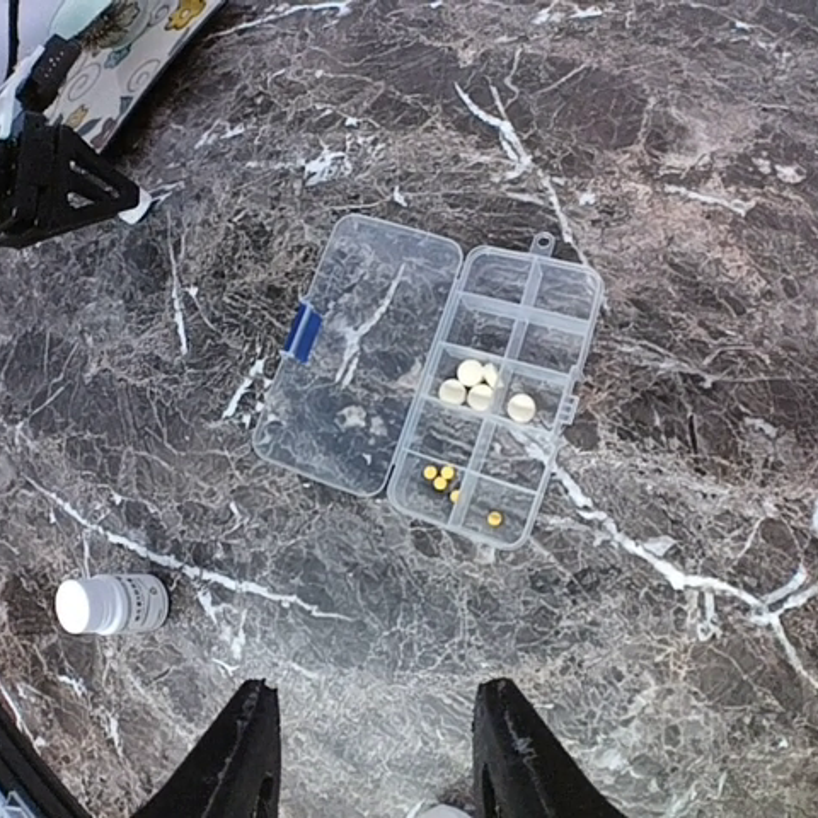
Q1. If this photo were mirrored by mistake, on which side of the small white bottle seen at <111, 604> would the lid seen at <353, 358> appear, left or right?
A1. left

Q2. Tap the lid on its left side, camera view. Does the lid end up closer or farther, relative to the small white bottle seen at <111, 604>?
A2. farther

